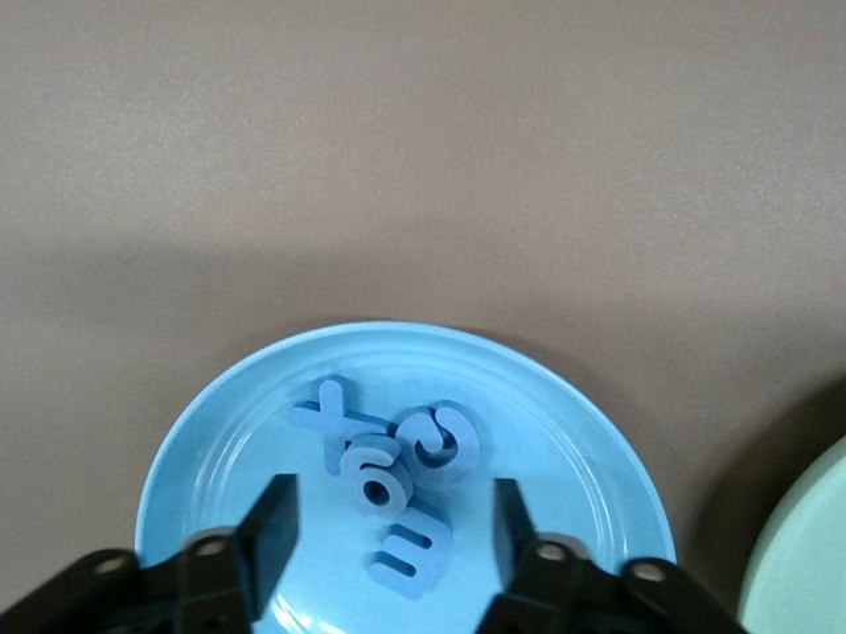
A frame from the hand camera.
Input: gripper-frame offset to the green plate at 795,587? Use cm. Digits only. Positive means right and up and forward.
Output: [+14.3, -3.5, +1.6]
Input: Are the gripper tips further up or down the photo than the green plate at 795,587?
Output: Up.
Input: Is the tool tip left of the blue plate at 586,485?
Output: Yes.
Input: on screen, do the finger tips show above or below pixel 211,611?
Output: Above.
